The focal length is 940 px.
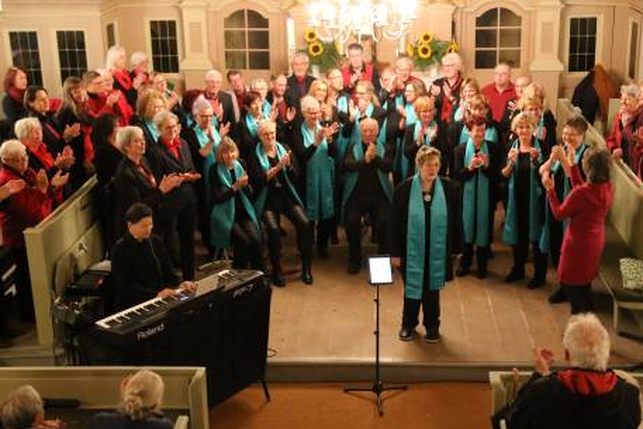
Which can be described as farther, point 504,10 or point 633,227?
point 504,10

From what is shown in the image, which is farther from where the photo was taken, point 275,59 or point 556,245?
point 275,59

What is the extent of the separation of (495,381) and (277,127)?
15.0 feet

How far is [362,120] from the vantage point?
804cm

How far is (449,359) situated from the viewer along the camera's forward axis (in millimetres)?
6679

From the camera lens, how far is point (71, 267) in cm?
698

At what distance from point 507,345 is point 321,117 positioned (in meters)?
2.77

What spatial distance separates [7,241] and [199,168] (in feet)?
6.62

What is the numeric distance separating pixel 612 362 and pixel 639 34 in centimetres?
646

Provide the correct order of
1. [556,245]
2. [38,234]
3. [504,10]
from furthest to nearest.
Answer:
1. [504,10]
2. [556,245]
3. [38,234]

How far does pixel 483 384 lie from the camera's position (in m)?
6.60

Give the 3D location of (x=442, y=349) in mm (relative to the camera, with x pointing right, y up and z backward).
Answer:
(886, -989, -6825)

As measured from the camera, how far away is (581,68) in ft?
41.2

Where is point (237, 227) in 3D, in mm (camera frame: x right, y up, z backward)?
(-694, -105, -7748)

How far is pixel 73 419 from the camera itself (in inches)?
204

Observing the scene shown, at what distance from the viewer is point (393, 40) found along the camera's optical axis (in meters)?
12.2

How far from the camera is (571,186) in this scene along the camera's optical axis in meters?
7.30

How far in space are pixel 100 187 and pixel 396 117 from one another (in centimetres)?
273

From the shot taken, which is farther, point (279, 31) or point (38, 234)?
point (279, 31)

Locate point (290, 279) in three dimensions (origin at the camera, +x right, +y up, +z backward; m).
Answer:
(-0.27, -0.56, -8.12)

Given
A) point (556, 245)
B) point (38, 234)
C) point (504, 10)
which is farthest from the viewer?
point (504, 10)

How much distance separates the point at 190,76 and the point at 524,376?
881 centimetres

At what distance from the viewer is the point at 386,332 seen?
23.3 feet
